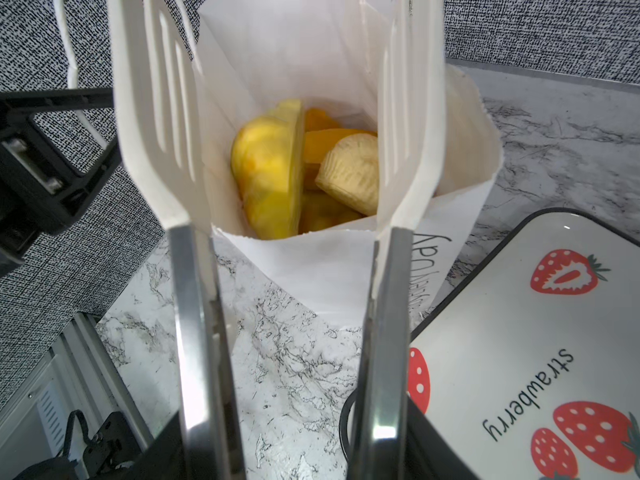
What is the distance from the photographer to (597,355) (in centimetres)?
27.5

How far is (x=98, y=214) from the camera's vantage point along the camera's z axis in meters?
0.458

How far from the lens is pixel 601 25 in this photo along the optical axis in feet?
1.187

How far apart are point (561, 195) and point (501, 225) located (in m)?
0.074

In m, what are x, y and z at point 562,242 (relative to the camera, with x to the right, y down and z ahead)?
(0.267, 0.002, 0.316)

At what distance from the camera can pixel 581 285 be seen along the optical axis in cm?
29.9

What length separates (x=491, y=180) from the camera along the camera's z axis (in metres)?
0.100

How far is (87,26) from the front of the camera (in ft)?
1.143

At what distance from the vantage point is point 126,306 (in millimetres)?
467

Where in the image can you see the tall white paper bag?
[323,258]

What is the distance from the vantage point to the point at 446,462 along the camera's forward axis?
0.213ft

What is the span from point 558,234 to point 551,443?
0.195 meters

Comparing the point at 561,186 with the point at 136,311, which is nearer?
the point at 561,186

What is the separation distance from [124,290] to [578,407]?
0.643m

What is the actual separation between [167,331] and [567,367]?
0.506 meters

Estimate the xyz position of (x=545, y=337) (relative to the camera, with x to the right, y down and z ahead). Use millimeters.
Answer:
(227, 91, 291)

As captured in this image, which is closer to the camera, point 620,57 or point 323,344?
point 323,344

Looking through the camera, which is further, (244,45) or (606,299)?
(606,299)
